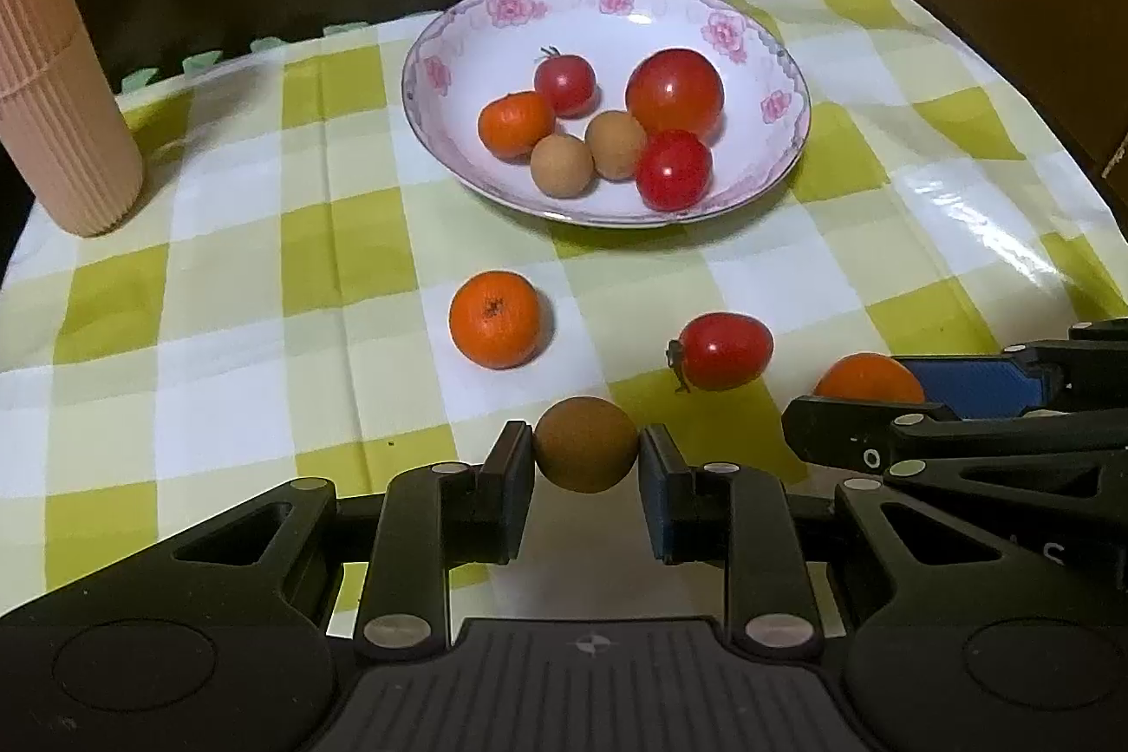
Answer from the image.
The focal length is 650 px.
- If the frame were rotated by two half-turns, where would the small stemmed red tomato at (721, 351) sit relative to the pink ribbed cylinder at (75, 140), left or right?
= right
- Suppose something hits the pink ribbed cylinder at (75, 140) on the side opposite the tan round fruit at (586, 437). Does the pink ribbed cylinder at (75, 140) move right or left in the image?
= right
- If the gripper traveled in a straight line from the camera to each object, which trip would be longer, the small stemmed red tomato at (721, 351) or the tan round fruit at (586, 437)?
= the small stemmed red tomato
